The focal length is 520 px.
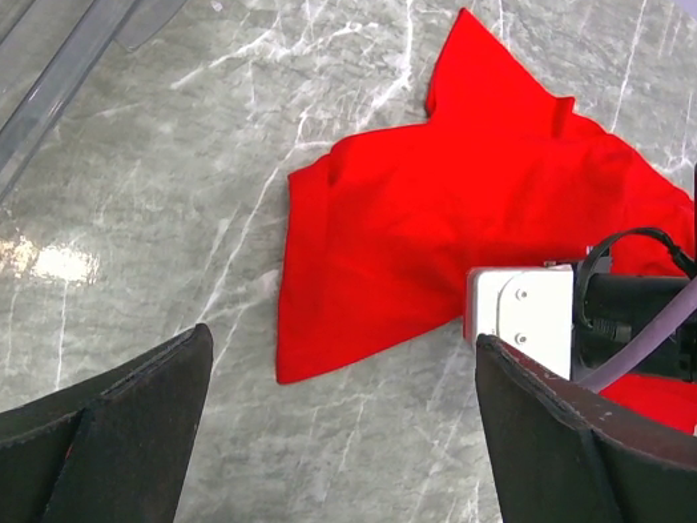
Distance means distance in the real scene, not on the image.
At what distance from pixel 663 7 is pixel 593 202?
1.022 ft

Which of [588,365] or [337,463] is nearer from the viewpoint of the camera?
[588,365]

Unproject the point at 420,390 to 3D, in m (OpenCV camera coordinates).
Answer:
(0.053, 0.094, 0.373)

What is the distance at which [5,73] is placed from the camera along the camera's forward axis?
0.279 m

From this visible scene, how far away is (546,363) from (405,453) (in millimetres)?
163

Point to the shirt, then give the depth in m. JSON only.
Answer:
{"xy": [444, 225], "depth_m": 0.398}

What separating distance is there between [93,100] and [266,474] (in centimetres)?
23.9

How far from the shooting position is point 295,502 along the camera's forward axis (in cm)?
31.9

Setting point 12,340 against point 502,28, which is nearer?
point 12,340

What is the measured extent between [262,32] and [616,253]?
14.37 inches

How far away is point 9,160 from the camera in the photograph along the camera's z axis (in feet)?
0.900

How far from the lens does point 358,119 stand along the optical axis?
380 millimetres

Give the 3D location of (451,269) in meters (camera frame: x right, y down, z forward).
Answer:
(0.078, 0.006, 0.394)

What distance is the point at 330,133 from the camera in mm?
368

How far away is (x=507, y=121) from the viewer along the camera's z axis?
44.7 cm

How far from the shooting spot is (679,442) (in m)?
0.072

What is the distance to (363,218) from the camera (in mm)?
366
